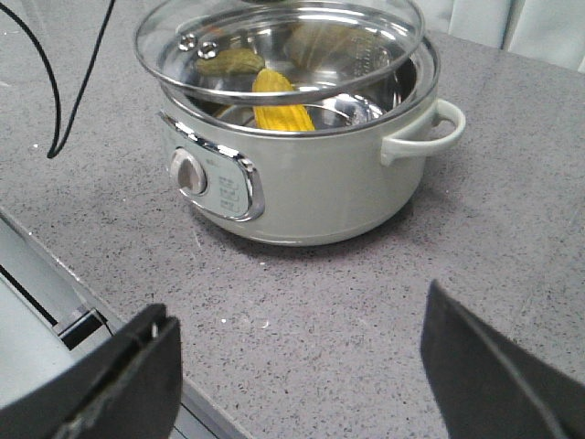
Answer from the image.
[request] If the robot picked up the round knob at x=186, y=169, which horizontal direction would it need to carry it to reach the corn at x=281, y=118?
[reply] right
[request] Find the corn at x=281, y=118 in the image. Is the pot handle at x=395, y=148 to the right or left of it?
[reply] right
[request] Is the round knob at x=186, y=169 less than 2 cm in width?
[reply] no
